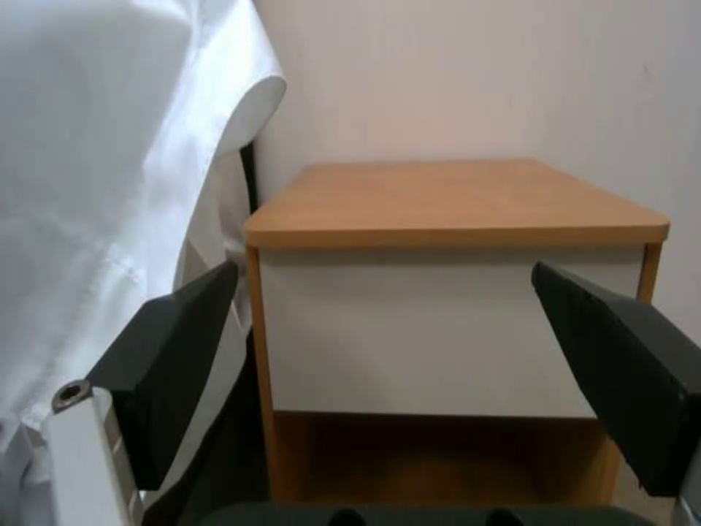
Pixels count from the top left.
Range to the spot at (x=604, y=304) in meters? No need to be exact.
0.09 m.
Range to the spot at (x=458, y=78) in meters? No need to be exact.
0.59 m.
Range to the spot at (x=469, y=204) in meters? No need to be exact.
0.37 m.
